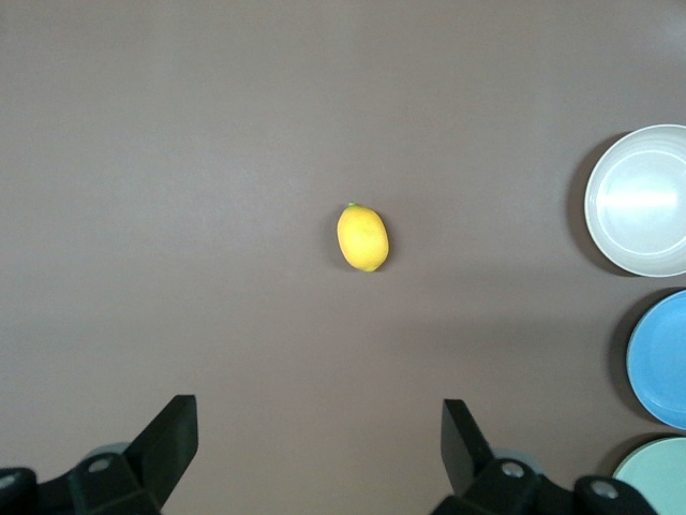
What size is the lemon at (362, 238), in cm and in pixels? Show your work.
Physical span ≈ 9.1 cm
Edge pixels: (351, 203), (373, 270)
Span in pixels = √((373 − 351)² + (270 − 203)²) = 71 px
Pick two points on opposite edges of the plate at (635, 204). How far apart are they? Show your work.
Physical span ≈ 18.5 cm
Edge pixels: (635, 131), (635, 273)
Span in pixels = 273 − 131 = 142 px
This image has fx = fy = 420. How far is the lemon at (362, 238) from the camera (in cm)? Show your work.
Distance = focal length × physical span / span in pixels = 420 × 9.1 / 71 = 53.8 cm
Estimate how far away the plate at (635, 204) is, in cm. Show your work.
Distance = focal length × physical span / span in pixels = 420 × 18.5 / 142 = 54.7 cm
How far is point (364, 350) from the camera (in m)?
0.590
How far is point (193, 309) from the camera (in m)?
0.595
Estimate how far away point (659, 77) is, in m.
0.546
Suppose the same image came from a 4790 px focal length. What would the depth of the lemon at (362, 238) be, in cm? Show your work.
Distance = focal length × physical span / span in pixels = 4790 × 9.1 / 71 = 613.9 cm
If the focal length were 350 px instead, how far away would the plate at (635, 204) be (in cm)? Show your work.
Distance = focal length × physical span / span in pixels = 350 × 18.5 / 142 = 45.6 cm
